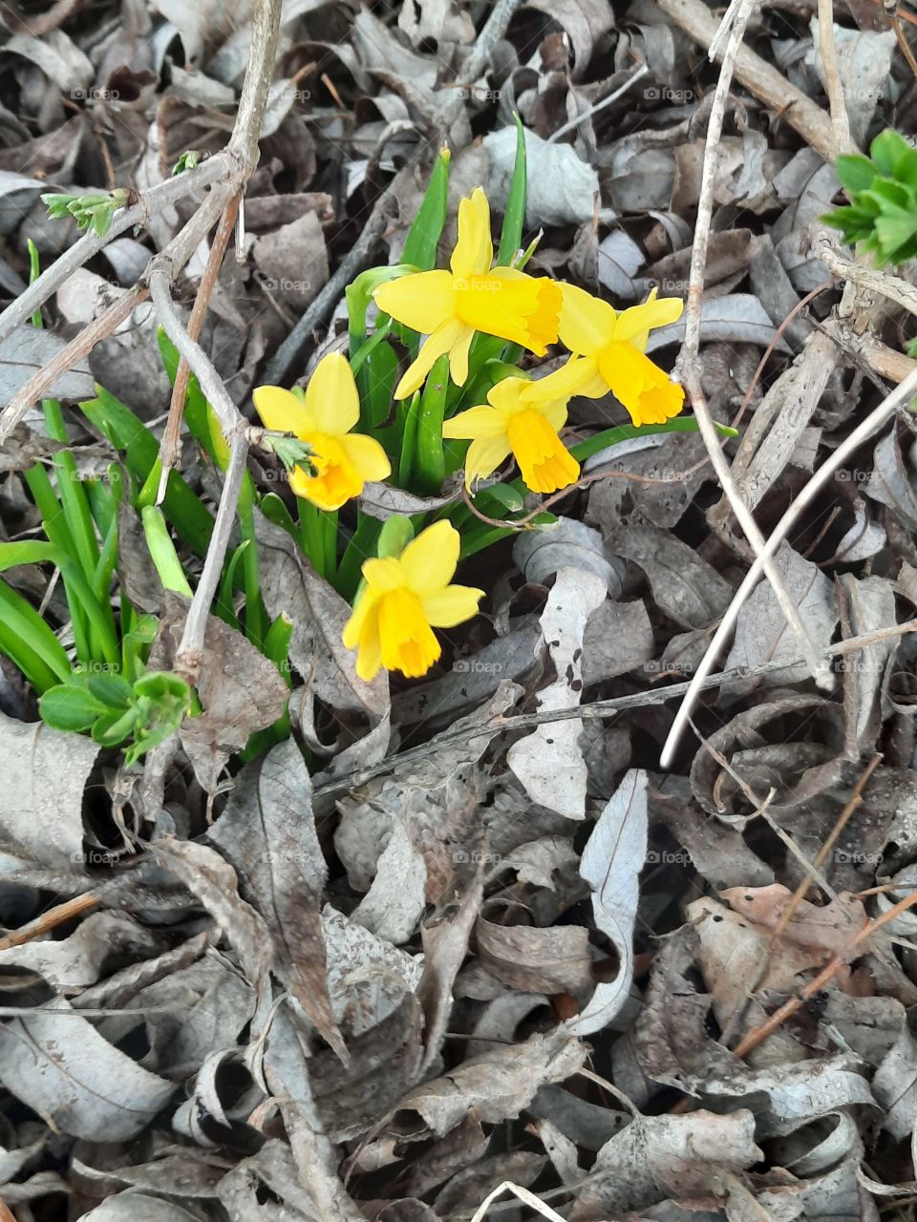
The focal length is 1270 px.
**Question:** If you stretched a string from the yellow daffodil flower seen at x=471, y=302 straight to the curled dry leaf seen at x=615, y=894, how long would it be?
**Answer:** 7.5 inches

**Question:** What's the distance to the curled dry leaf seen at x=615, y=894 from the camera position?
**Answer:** 16.1 inches

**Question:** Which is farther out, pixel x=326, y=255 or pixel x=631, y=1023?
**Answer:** pixel x=326, y=255

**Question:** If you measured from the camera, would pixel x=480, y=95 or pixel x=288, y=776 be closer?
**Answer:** pixel x=288, y=776

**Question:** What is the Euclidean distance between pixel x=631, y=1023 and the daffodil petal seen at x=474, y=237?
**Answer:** 9.7 inches

